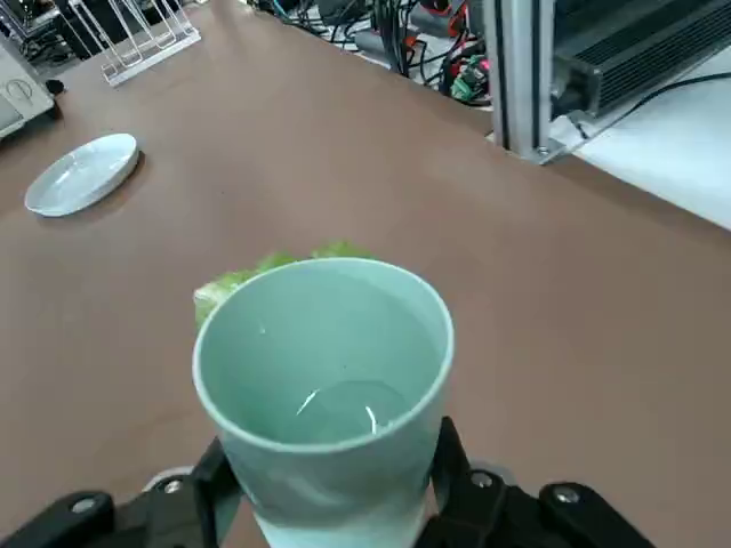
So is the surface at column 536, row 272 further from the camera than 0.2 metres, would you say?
yes
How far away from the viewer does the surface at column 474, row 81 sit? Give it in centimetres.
~54.0 centimetres
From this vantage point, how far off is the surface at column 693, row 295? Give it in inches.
~12.1 inches
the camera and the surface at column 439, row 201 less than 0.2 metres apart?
no
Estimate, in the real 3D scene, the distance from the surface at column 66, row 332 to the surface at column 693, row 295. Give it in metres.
~0.575 metres
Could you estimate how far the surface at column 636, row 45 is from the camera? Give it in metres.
~0.431 metres
